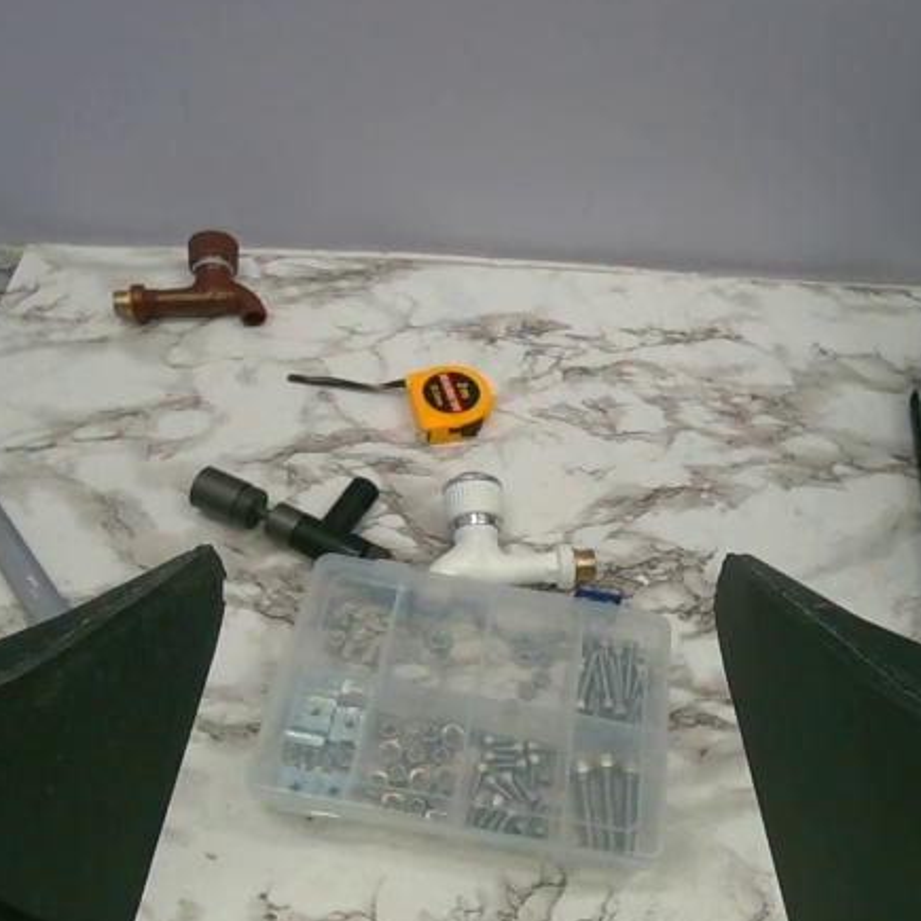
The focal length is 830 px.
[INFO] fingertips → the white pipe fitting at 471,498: 36.1 centimetres
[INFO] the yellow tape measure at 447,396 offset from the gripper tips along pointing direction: 33.1 centimetres
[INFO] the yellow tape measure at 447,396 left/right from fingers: 3.2 centimetres to the left
